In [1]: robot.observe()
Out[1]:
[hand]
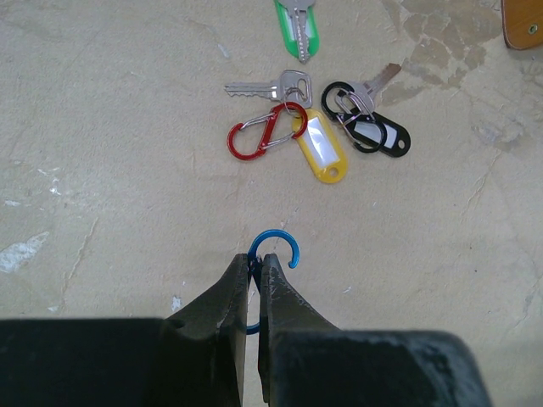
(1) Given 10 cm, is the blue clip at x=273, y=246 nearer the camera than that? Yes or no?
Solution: No.
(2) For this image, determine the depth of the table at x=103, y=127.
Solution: Around 18.1 cm.
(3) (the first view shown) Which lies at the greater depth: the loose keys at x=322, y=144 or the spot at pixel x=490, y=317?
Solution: The spot at pixel x=490, y=317.
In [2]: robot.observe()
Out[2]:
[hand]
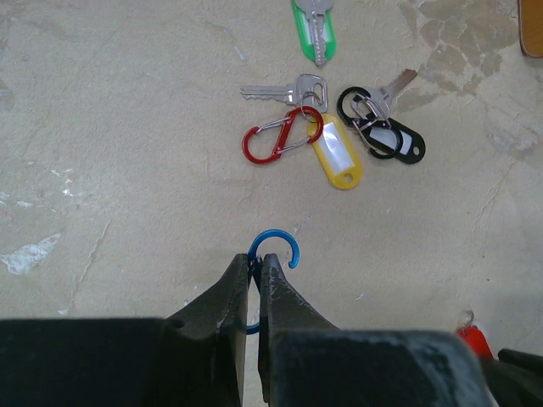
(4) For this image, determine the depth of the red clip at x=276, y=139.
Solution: Around 19.8 cm.
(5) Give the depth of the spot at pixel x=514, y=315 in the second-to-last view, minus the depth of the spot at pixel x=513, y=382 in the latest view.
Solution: 5.8 cm.
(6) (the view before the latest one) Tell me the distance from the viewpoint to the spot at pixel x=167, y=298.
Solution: Around 19.1 cm.
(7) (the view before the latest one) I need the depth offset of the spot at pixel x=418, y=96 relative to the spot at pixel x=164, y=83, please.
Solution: Around 3.7 cm.
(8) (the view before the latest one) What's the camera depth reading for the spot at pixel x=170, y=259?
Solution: Around 19.1 cm.
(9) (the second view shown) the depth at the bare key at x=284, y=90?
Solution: Around 19.7 cm.
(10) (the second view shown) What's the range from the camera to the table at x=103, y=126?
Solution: Around 17.7 cm.
